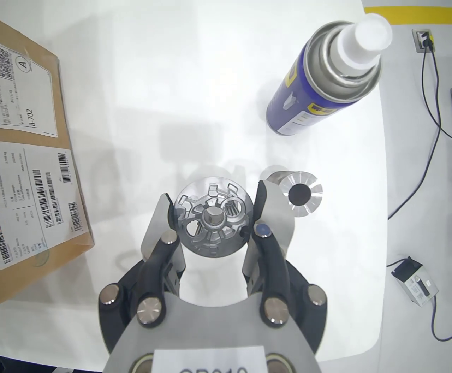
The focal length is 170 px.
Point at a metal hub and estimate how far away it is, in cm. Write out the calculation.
Pixel: (212, 209)
Endpoints: (213, 177), (213, 257)
Span in the image = 257 - 177 = 80 px
Actual span ≈ 5.1 cm
Distance = focal length · actual span / span in the image = 170 · 5.1 / 80 = 10.8 cm
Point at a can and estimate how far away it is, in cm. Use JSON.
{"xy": [314, 91], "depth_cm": 9.0}
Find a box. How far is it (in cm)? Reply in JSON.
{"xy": [44, 225], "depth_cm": 15.7}
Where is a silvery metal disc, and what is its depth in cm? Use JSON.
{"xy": [303, 190], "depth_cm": 14.0}
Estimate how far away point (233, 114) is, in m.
0.18
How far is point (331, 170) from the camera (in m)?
0.18
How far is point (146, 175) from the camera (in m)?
0.20
